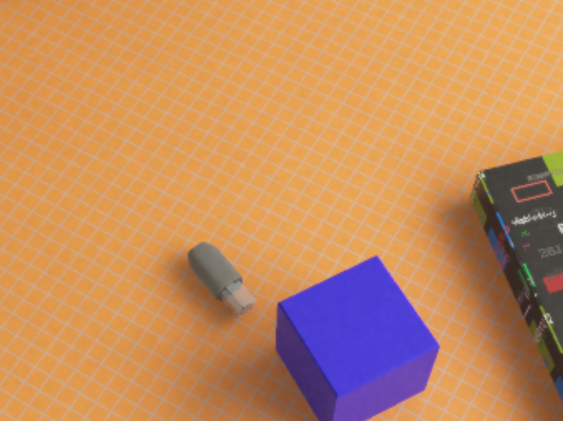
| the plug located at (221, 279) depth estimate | 567 millimeters |
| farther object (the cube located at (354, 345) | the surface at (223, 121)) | The surface at (223, 121) |
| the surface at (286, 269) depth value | 588 millimeters |
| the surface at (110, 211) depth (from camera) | 604 millimeters |
